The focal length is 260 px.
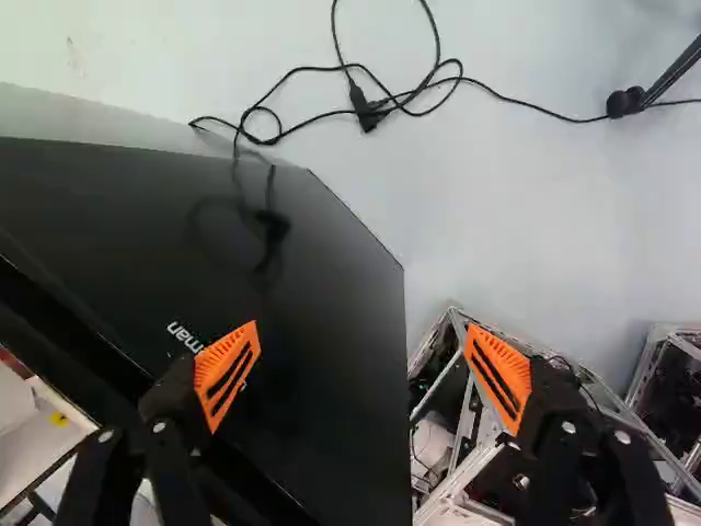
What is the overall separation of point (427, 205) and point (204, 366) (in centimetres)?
82.4

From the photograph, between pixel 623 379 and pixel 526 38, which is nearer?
pixel 526 38

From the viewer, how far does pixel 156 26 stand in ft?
2.553

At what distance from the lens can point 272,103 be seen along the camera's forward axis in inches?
31.91

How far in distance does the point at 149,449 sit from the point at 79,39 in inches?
56.36

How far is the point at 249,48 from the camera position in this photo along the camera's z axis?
76.8cm

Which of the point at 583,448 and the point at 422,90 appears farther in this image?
the point at 422,90

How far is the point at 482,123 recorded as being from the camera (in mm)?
755

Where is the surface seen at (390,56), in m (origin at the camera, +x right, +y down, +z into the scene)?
(0.086, -0.627, 0.730)

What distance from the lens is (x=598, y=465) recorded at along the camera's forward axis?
10.0 cm

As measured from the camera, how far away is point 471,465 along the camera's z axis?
45.8 centimetres

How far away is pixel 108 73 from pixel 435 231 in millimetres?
1228

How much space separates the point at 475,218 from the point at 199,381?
2.882ft

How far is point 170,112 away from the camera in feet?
2.821

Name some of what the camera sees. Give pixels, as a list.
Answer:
- fridge door [318, 297]

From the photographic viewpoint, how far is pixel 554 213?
0.803 metres

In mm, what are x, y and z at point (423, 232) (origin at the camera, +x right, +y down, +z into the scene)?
(211, -148, 876)
